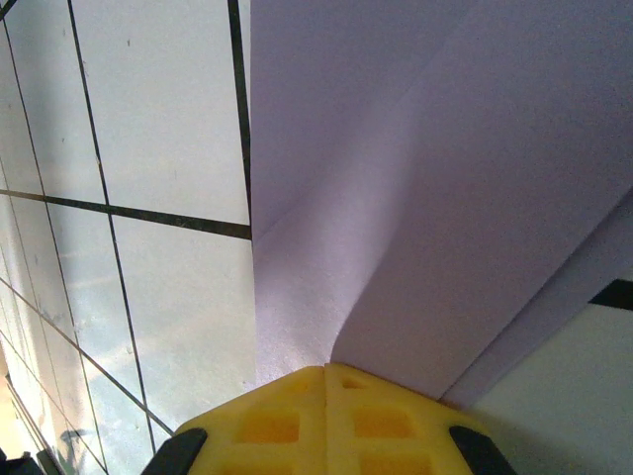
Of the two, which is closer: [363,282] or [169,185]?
[363,282]

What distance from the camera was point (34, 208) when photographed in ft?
0.84

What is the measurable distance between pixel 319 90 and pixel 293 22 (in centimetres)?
1.5

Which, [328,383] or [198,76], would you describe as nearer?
[328,383]

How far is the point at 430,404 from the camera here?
70mm

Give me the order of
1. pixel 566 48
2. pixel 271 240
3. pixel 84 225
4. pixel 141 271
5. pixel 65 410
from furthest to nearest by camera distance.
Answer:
pixel 65 410
pixel 84 225
pixel 141 271
pixel 271 240
pixel 566 48

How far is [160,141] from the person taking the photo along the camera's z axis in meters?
0.12

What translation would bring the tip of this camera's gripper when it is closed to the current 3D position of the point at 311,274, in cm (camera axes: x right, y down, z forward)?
(-0.3, -2.7, -0.2)

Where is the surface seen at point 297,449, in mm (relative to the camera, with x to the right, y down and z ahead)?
(-3, 31, 58)

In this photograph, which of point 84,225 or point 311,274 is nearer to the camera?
point 311,274

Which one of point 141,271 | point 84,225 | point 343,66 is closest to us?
point 343,66

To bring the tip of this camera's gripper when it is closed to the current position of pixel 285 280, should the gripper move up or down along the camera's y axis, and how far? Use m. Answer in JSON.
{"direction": "up", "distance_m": 0.025}

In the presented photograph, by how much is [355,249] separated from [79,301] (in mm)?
213

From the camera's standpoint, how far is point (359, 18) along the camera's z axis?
0.223 ft

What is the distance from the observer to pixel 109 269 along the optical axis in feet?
0.60

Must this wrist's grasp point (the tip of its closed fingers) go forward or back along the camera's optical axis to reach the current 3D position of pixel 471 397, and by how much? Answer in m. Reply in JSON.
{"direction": "back", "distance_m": 0.023}

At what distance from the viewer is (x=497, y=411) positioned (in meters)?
0.07

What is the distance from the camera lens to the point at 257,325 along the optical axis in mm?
110

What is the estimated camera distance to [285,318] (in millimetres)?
101

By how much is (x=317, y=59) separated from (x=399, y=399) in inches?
2.61

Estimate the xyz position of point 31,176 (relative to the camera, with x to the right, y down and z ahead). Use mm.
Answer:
(-180, -41, 244)

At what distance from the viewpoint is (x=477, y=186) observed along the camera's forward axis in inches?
2.39

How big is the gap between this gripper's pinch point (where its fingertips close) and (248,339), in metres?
0.03

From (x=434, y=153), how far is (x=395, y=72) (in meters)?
0.01

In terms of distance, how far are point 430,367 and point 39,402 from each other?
1.708 feet

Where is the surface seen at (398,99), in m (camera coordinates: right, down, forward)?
(0.014, -0.024, 0.067)

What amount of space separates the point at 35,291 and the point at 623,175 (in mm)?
379
